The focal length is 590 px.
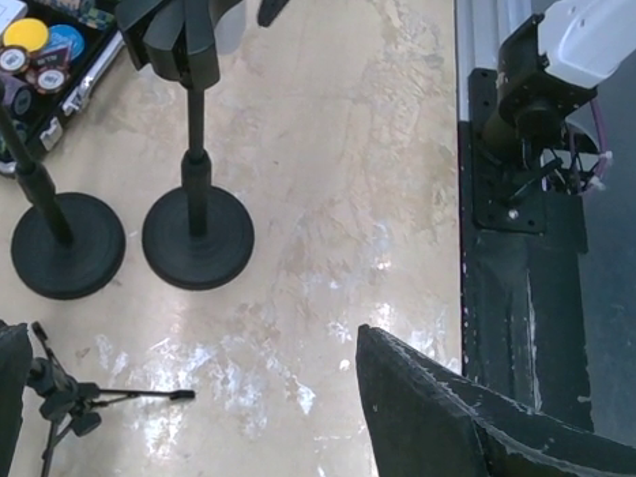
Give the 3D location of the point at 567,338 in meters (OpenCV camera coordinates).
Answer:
(0.228, 0.093, 0.585)

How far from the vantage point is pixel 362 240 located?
1.971 ft

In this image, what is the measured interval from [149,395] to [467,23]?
0.566 m

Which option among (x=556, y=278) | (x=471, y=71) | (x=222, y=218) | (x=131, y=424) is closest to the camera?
(x=131, y=424)

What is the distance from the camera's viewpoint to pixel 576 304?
0.601 metres

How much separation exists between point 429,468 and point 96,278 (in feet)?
1.565

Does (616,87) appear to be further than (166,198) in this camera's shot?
Yes

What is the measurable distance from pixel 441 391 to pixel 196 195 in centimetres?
39.0

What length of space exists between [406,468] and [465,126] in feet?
1.969

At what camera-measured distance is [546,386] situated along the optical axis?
56.2 centimetres

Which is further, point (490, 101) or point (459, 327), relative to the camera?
point (490, 101)

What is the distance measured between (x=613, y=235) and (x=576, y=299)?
86mm

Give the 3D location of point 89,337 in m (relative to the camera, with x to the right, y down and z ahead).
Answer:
(-0.211, 0.091, 0.513)

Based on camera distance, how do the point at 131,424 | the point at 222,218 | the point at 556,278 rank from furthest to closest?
the point at 556,278 → the point at 222,218 → the point at 131,424

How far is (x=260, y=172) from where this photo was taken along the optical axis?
613 mm

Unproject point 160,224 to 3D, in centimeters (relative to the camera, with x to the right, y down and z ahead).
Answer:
(-15.5, -1.4, 55.4)

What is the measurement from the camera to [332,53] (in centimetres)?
69.3

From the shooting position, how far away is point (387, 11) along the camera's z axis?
733 millimetres

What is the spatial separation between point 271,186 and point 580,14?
301 mm

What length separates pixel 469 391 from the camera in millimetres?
105

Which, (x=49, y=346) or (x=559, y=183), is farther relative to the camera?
(x=559, y=183)

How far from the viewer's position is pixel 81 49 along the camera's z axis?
2.045ft

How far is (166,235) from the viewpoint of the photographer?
550mm
